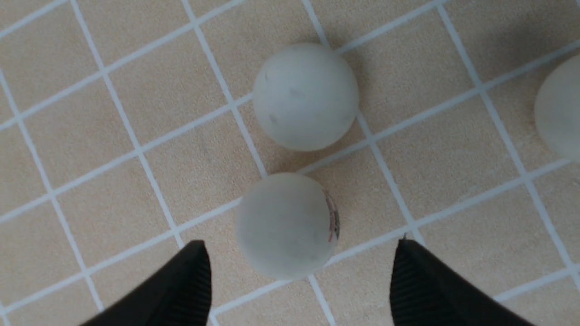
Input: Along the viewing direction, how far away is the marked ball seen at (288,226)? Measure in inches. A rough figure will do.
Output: 5 inches.
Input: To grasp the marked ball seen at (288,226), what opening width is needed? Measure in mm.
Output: 37 millimeters.
